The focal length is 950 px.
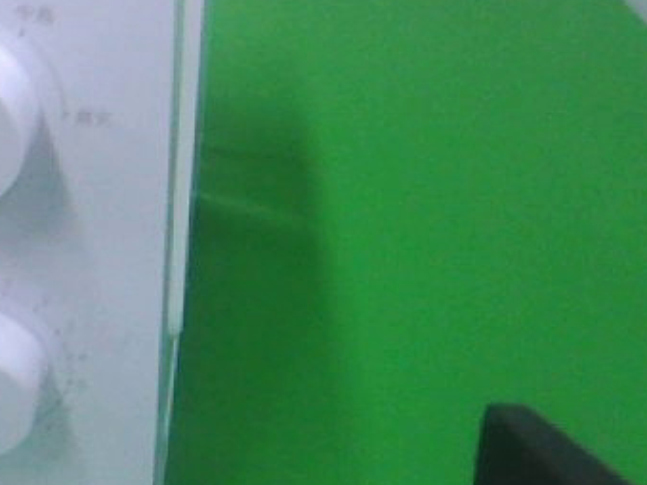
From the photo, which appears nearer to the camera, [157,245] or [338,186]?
[157,245]

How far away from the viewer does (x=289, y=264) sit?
471mm

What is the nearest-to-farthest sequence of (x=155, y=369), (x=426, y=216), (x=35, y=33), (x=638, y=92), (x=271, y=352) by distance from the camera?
(x=35, y=33)
(x=155, y=369)
(x=271, y=352)
(x=426, y=216)
(x=638, y=92)

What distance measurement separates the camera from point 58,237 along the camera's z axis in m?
0.22

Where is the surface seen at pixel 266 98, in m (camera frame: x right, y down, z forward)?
(-0.037, -0.093, 0.611)

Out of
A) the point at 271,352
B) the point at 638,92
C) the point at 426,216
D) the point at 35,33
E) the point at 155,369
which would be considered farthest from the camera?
the point at 638,92

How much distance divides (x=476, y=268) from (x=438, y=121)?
15.4 centimetres

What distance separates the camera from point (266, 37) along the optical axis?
692 millimetres

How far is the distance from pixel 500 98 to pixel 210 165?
232mm

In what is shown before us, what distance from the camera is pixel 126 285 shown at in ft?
0.75

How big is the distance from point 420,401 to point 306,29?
0.39m

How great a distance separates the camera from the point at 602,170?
599 millimetres

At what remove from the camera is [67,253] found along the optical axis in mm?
222

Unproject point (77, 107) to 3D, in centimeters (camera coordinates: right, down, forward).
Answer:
(-5.4, -2.9, 20.3)

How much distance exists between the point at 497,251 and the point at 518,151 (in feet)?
0.37

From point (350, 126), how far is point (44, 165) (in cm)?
40.1

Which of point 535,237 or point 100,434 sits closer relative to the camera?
point 100,434

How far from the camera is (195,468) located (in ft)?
1.16

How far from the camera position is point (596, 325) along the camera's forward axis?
47.4 centimetres

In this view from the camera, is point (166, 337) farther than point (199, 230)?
No

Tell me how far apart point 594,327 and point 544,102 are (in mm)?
239

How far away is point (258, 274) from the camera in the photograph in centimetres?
46.0

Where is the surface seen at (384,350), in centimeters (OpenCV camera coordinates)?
(2.7, 4.8, 43.0)
